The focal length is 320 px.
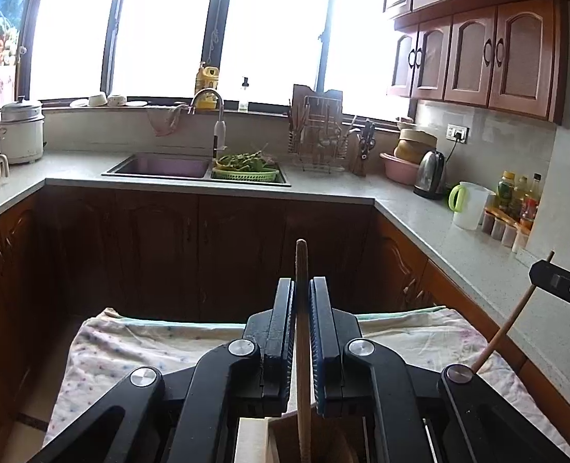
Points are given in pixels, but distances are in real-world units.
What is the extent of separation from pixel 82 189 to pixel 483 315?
143.0 cm

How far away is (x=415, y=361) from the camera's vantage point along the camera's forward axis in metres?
0.53

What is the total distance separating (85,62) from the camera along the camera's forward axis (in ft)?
4.95

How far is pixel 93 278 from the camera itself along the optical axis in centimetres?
128.1

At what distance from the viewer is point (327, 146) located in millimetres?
1553

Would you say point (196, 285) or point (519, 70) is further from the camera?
point (196, 285)

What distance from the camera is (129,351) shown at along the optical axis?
0.47 m

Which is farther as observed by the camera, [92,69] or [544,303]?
[92,69]

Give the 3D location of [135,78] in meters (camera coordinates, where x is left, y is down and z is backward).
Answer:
(0.924, -0.906, -1.631)

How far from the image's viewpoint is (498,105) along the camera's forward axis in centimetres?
86.8

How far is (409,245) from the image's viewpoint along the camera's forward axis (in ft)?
3.35

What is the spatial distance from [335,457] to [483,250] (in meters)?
0.89

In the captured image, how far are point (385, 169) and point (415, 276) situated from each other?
2.910 feet

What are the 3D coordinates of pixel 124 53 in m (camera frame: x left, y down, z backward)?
(1.000, -1.064, -1.552)

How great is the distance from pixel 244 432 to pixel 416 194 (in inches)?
53.12

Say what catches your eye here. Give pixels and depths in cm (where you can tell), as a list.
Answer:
- U-shaped counter (417, 219): 112.1 cm
- floral cloth (148, 348): 48.9 cm
- wooden chopstick (302, 363)
- sink (163, 166): 151.9 cm

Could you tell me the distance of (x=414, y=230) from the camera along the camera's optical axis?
1.00m
